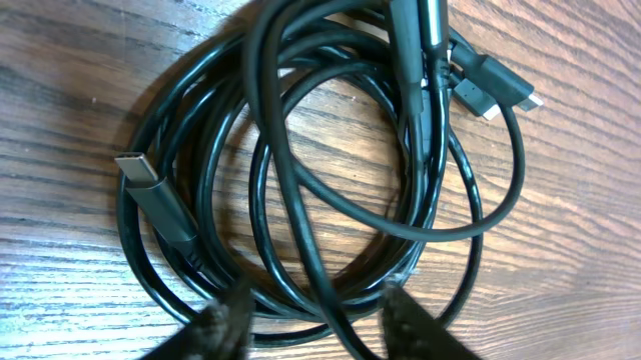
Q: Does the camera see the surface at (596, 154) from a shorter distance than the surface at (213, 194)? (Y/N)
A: N
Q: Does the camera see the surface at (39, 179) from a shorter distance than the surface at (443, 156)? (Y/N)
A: Y
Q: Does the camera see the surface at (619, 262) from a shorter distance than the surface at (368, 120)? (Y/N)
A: N
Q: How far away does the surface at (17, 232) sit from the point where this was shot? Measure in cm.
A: 8.8 centimeters
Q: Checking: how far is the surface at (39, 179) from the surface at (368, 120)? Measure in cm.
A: 10.9 centimeters
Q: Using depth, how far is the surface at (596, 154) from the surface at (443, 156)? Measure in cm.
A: 18.9 centimeters
